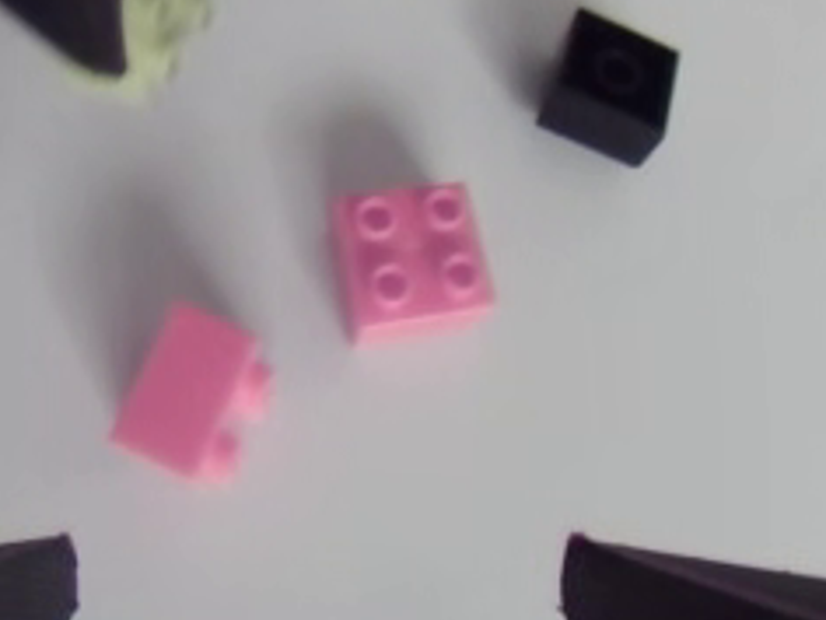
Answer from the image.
How wide do my fingers need to spread to hold the pink brick at pixel (x=404, y=232)?
Options: 0.033 meters | 0.020 meters
=> 0.033 meters
Compute the depth of the pink brick at pixel (x=404, y=232) in camera coordinates.
Options: 0.177 meters | 0.341 meters
=> 0.177 meters
